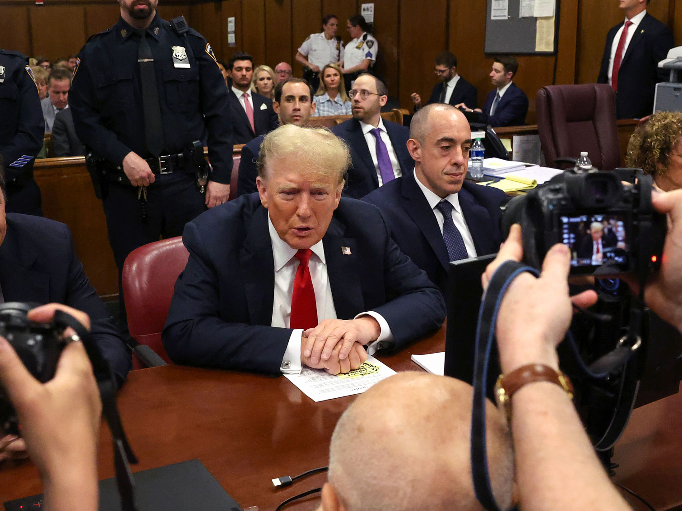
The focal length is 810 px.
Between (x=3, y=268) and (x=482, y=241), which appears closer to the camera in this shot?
(x=3, y=268)

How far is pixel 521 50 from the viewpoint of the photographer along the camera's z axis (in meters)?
7.87

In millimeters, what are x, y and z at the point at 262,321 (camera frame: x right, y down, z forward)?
(-223, 189, 2313)

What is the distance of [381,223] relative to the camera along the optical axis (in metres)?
2.52

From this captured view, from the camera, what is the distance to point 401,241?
10.5ft

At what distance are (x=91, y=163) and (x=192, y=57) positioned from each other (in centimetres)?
75

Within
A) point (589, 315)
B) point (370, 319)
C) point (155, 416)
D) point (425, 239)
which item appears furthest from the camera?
point (425, 239)

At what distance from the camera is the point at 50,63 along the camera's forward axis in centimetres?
1097

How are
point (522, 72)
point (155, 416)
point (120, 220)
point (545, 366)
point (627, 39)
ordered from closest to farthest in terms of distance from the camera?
point (545, 366) → point (155, 416) → point (120, 220) → point (627, 39) → point (522, 72)

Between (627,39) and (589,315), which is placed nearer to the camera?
(589,315)

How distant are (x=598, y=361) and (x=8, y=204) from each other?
3.64m

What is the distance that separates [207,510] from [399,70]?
8.45 meters

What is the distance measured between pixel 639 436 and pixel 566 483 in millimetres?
1036

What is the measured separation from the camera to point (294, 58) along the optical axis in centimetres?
1104

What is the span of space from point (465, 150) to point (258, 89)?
527 cm

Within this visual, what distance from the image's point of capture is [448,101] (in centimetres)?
818

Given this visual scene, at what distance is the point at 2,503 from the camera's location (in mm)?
1441

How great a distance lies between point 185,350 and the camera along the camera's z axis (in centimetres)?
208

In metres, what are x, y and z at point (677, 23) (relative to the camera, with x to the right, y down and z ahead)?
(2.64, -1.83, 6.43)

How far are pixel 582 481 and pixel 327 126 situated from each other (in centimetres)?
523

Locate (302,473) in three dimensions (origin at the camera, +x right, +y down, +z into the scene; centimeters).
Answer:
(-7, 41, 152)

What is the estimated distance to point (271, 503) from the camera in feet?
4.70

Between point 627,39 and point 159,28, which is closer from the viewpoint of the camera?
point 159,28
